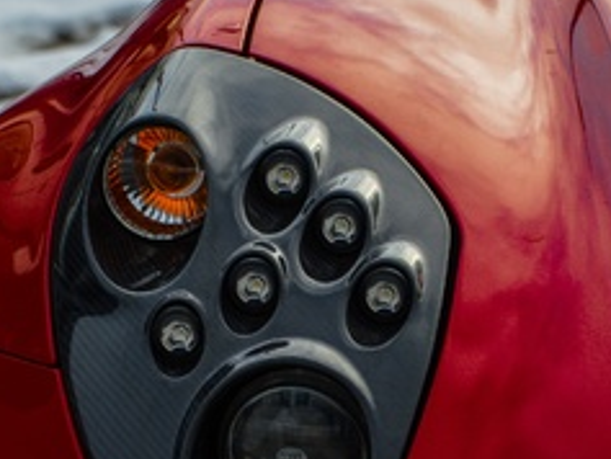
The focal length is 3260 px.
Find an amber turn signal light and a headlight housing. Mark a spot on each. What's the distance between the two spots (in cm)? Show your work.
Amber turn signal light: at (155, 181), depth ≈ 218.0 cm
Headlight housing: at (248, 328), depth ≈ 209.1 cm
Difference across the image ≈ 11.5 cm
Depth difference = 218.0 - 209.1 = 8.9 cm
Total distance = √(difference across the image² + depth difference²) = √(11.5² + 8.9²) = 14.5 cm
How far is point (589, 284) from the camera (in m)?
2.07
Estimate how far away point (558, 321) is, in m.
2.06
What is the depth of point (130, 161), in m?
2.20
